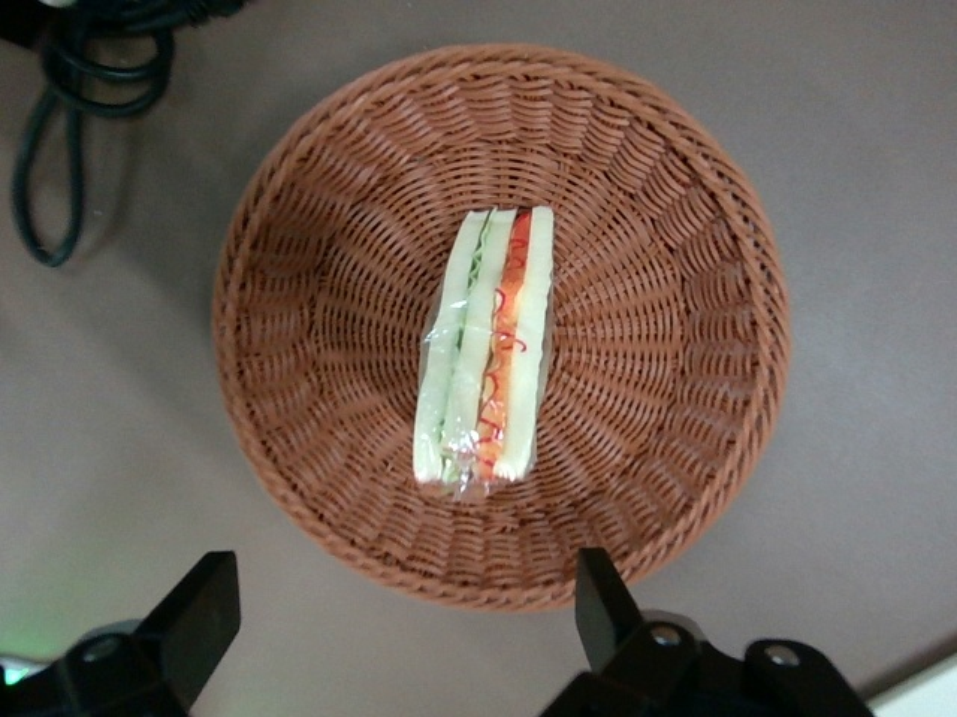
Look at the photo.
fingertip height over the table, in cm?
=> 19.3
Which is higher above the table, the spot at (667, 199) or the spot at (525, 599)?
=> spot at (525, 599)
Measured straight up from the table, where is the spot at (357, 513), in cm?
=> 3.4
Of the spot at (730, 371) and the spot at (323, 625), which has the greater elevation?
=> spot at (730, 371)
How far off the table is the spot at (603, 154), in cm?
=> 1.8
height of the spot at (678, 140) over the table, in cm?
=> 5.2
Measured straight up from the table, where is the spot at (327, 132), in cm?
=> 4.9
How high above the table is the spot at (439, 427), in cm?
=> 11.5
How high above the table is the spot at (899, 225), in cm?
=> 0.0
